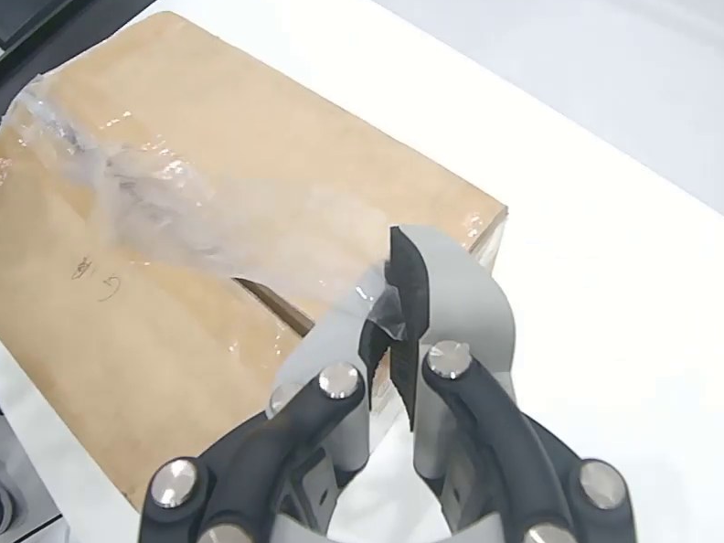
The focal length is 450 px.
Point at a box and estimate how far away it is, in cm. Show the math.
Location: (163, 215)
Edge pixels: (8, 348), (347, 113)
Size in the image = sqrt((347 - 8)^2 + (348 - 113)^2) = 412 px
Real size ≈ 24.1 cm
Depth = focal length * real size / size in the image = 450 * 24.1 / 412 = 26.3 cm
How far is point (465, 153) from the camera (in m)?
0.448
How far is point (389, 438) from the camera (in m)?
0.365
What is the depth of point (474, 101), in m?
0.470
